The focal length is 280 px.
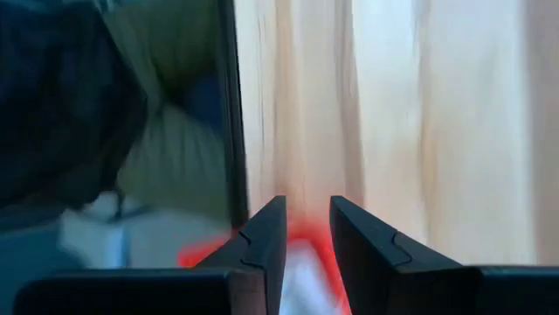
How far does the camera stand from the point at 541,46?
0.142 metres

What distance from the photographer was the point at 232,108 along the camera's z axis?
0.227 m

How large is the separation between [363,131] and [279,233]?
0.402 feet

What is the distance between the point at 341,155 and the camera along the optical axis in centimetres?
19.0

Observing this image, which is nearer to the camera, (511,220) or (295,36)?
(511,220)

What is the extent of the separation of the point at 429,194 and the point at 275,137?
0.109 meters

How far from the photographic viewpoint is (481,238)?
15.6cm

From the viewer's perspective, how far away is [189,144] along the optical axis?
48.4cm

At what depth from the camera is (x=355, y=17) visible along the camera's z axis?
0.182 meters

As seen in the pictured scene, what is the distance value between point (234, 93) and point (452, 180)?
16.4cm

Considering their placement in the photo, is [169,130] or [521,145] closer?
[521,145]

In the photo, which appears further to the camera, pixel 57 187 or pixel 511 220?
pixel 57 187

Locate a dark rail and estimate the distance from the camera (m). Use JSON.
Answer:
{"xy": [231, 104], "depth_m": 0.228}

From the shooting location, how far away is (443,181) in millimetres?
164

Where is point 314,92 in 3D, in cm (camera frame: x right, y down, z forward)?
(2.0, -4.6, 19.7)

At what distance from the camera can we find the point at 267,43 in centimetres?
21.1

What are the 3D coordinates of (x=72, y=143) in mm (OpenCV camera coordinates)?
(-332, -24, 438)

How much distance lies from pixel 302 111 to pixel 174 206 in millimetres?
389
